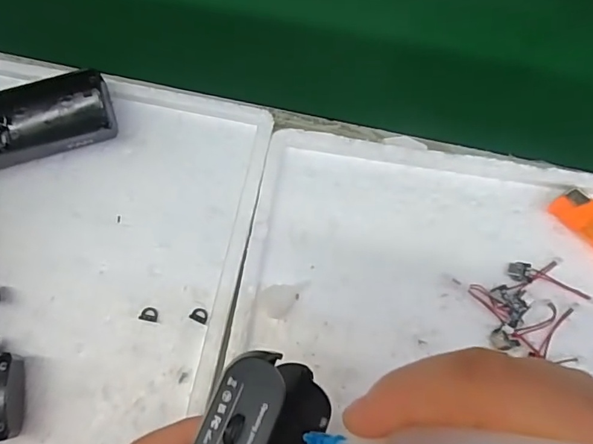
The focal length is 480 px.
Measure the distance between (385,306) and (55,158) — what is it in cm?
23.9

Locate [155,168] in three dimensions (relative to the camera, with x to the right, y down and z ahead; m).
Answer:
(-0.096, -0.036, 0.319)

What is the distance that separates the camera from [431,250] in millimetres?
310

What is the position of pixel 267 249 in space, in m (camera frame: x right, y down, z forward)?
(-0.019, 0.017, 0.301)

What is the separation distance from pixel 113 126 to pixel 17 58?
11.8 centimetres

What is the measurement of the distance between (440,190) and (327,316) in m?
0.11

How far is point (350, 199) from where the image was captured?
318mm

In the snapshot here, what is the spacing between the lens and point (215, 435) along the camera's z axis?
0.15m

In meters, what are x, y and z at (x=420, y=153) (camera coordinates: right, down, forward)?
(0.081, -0.046, 0.324)

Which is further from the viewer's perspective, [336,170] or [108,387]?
[336,170]

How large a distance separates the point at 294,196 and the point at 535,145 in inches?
15.78

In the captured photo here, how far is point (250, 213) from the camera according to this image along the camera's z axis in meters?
0.31

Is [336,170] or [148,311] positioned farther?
[336,170]

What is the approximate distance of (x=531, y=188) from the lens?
0.32m

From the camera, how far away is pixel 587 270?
1.010ft

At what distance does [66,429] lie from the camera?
0.27m

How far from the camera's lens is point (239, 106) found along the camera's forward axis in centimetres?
32.8

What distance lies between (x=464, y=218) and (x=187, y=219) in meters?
0.18

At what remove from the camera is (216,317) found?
0.940 feet

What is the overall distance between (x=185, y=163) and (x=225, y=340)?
12.0 centimetres
